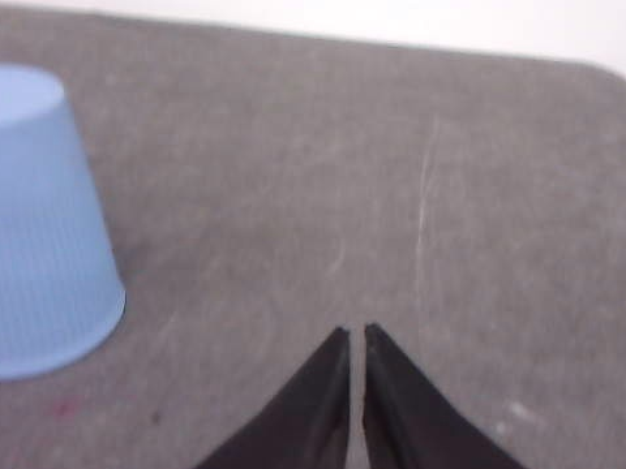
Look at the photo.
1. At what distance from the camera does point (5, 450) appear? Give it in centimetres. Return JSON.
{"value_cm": 23.3}
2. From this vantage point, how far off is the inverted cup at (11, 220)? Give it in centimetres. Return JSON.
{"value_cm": 22.9}
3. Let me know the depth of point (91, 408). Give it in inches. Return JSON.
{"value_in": 9.9}
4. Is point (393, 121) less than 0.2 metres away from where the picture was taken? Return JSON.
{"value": false}
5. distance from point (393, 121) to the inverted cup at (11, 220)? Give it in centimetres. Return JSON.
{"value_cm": 34.5}
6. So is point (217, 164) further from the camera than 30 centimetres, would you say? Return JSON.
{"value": true}
